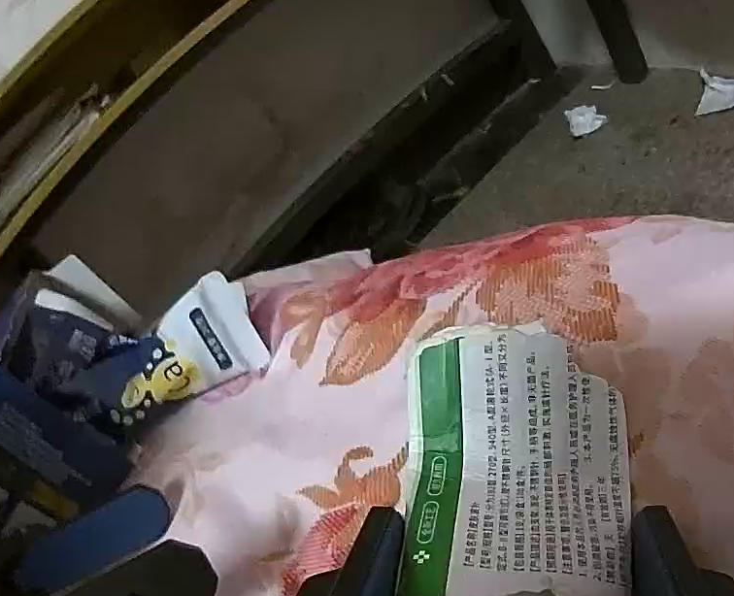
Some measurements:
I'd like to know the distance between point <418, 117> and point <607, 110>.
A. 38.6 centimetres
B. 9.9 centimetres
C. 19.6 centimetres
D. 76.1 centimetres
A.
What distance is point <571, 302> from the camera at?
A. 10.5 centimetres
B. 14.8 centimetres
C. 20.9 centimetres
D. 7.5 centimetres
B.
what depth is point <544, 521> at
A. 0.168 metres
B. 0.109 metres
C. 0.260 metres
B.
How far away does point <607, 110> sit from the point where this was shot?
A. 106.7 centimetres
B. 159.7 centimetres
A.
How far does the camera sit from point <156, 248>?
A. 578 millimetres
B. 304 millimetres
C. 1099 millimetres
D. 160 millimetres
C.
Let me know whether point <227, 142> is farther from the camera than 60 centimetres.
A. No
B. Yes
B.
